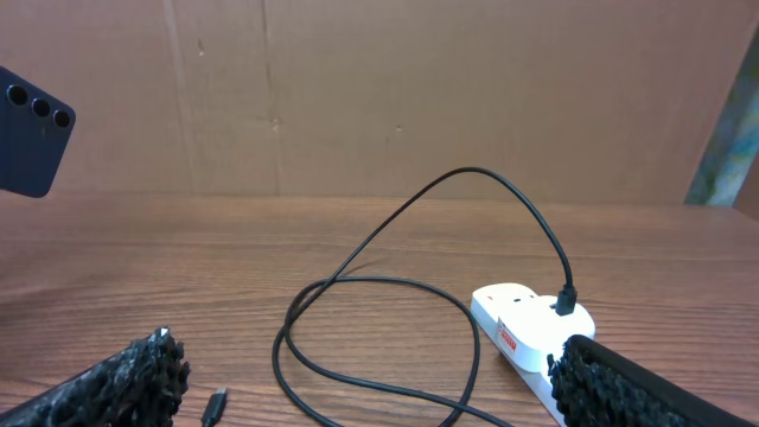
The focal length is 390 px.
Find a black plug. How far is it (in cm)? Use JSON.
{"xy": [567, 295], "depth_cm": 28.6}
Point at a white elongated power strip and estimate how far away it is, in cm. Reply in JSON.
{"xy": [528, 331], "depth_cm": 28.4}
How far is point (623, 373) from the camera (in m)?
0.073
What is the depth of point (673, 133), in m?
0.576
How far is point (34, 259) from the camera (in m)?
0.462
